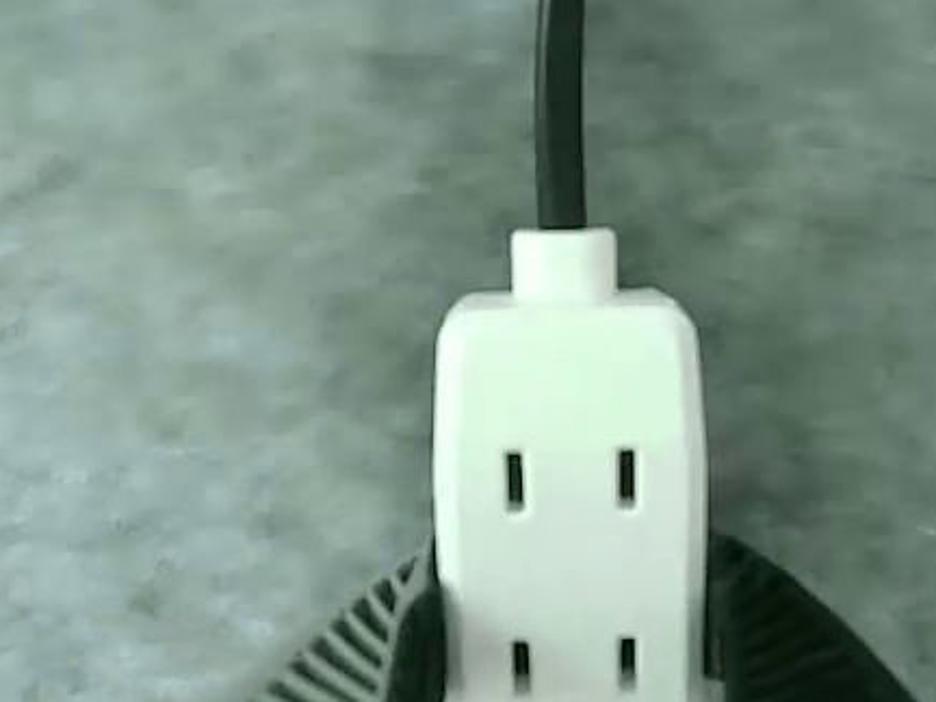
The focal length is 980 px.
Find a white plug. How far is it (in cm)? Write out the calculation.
Position in the image: (570, 456)
Edge pixels: (434, 481), (705, 481)
Size in pixels = 705 − 434 = 271 px
Physical size ≈ 2.9 cm
Distance from the camera = focal length × physical size / size in pixels = 980 × 2.9 / 271 = 10.5 cm
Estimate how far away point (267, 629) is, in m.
0.13
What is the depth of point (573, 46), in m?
0.10
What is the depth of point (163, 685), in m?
0.13
